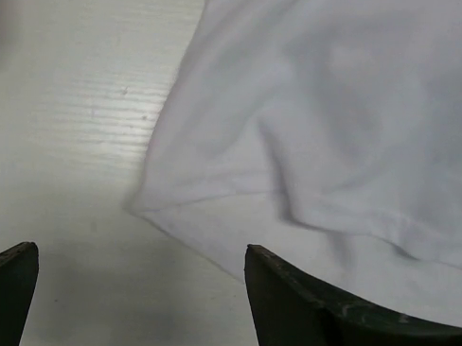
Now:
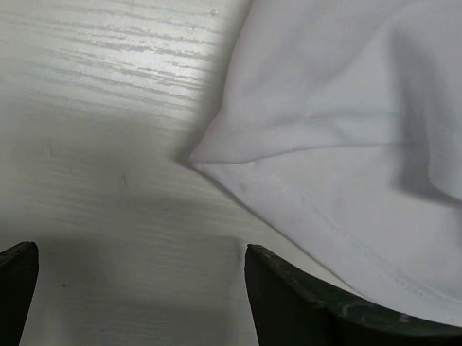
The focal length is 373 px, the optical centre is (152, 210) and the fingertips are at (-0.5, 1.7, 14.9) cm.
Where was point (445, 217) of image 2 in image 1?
[322, 239]
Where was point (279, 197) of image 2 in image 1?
[198, 230]
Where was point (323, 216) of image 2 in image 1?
[231, 243]
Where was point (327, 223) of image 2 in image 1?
[234, 247]
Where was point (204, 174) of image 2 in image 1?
[143, 218]
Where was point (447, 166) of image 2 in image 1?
[298, 204]
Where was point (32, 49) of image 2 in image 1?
[31, 146]
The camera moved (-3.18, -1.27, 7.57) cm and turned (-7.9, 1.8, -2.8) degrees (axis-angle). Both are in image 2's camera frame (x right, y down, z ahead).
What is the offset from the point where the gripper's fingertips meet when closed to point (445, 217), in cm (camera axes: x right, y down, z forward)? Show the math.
Same point in image 1: (322, 239)
Lens distortion: small
Corrected for the turn = (322, 239) rotated by (7.9, -1.8, 2.8) degrees = (307, 195)
Shift in x = 307 - 445 = -138 px
Pixels from centre = 307 - 152 = 155 px
Depth = (focal length * move right - pixels from centre * move ahead) / shift = (373 * (-3.18) - 155 * 7.57) / (-138) = (-1186.14 - 1173.35) / (-138) = -2359.49 / (-138) = 17.1 cm
Right of the camera ~ 13.6 cm
Down from the camera ~ 0.3 cm
From the fingertips = (right, down, depth) - fingertips = (13.6, 0.3, 17.1) - (-0.5, 1.7, 14.9) = (14.1, -1.4, 2.2) cm
Between the fingers? no
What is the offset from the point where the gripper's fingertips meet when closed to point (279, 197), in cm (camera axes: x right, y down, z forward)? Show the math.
Same point in image 1: (198, 230)
Lens distortion: small
Corrected for the turn = (198, 230) rotated by (7.9, -1.8, 2.8) degrees = (186, 180)
Shift in x = 186 - 279 = -93 px
Pixels from centre = 186 - 152 = 34 px
Depth = (focal length * move right - pixels from centre * move ahead) / shift = (373 * (-3.18) - 34 * 7.57) / (-93) = (-1186.14 - 257.38) / (-93) = -1443.52 / (-93) = 15.5 cm
Right of the camera = (x - centre x) * depth / focal length = (279 - 152) * 15.5 / 373 = 5.3 cm
Down from the camera = (y - centre y) * depth / focal length = (197 - 210) * 15.5 / 373 = -0.5 cm
From the fingertips = (right, down, depth) - fingertips = (5.3, -0.5, 15.5) - (-0.5, 1.7, 14.9) = (5.8, -2.2, 0.6) cm
Between the fingers? no
